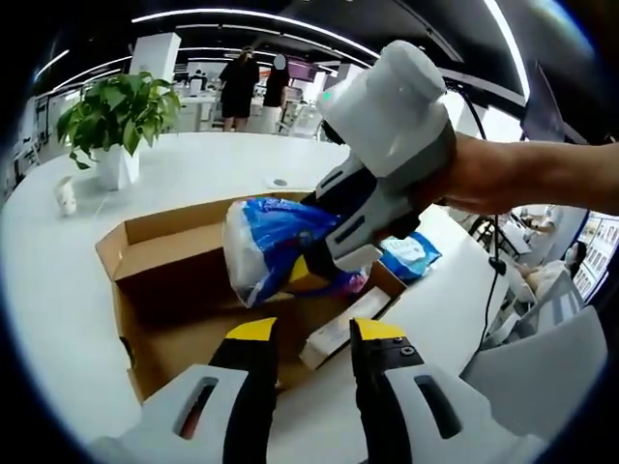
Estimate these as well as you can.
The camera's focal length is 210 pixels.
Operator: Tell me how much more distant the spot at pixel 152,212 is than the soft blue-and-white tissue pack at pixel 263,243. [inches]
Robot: About 7.1 inches
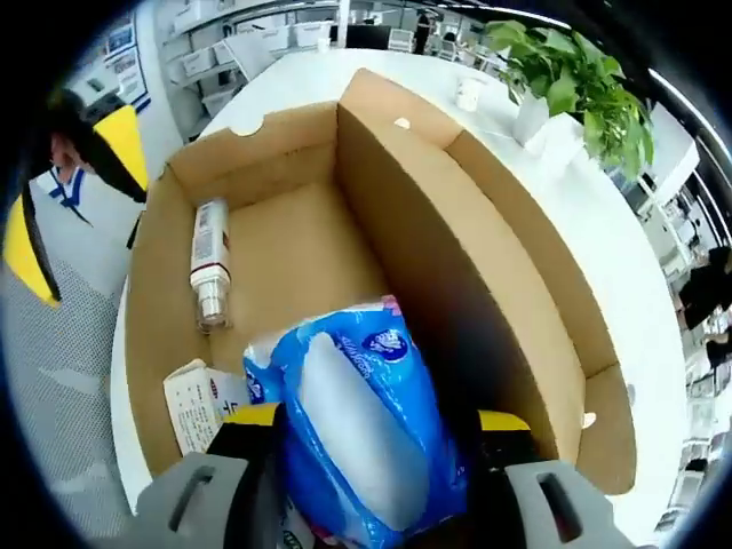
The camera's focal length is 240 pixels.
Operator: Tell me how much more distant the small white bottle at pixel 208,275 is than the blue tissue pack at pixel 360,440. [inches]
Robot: About 2.5 inches
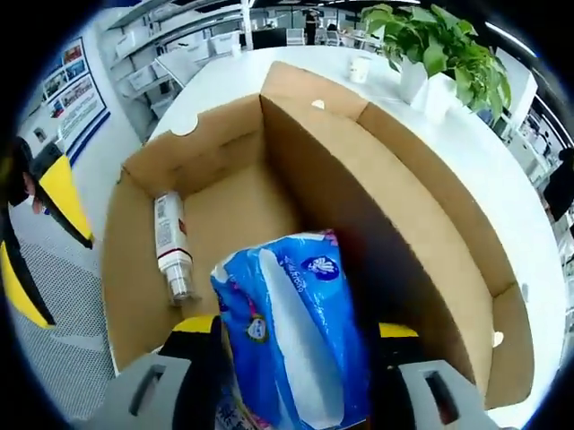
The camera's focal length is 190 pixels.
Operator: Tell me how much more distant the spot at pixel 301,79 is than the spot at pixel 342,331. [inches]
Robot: About 3.2 inches
